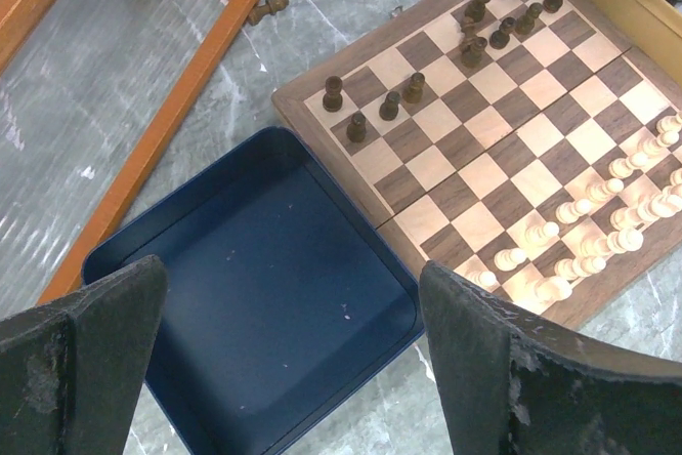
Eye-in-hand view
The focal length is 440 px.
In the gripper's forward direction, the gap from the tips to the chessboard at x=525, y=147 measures 7.4 inches.
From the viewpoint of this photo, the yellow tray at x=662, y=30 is 14.4 inches away.
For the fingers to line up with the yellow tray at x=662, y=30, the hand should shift 11.8 inches right.
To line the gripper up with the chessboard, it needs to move 7.1 inches right.
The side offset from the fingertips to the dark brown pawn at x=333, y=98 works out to 0.9 inches right.
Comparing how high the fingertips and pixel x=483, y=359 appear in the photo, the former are higher.
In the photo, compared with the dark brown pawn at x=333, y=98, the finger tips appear lower.
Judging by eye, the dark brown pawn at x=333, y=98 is 14.1 inches from the camera.
